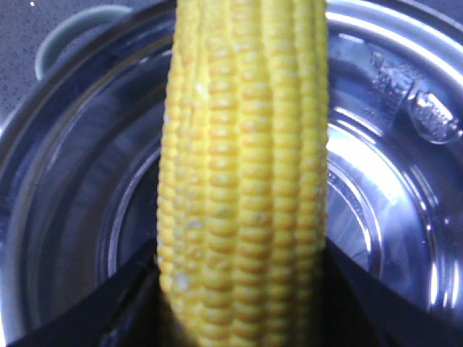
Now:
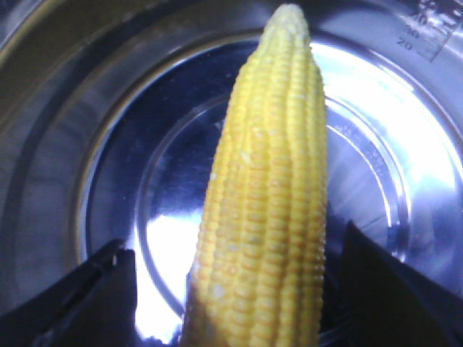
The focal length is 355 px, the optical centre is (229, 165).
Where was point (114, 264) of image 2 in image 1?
on the gripper
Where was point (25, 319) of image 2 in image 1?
on the gripper
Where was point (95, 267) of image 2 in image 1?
on the gripper
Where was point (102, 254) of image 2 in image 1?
on the gripper
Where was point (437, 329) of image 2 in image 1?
on the gripper
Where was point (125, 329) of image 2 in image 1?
on the gripper
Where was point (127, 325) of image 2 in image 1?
on the gripper
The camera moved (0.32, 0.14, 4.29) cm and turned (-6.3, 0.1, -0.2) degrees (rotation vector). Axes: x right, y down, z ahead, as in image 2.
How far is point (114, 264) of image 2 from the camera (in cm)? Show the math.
In image 1: it moves with the camera, so can't triangulate
Depth by eye ≈ 9.9 cm
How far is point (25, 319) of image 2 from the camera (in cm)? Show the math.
In image 1: it moves with the camera, so can't triangulate
Depth by eye ≈ 7.1 cm
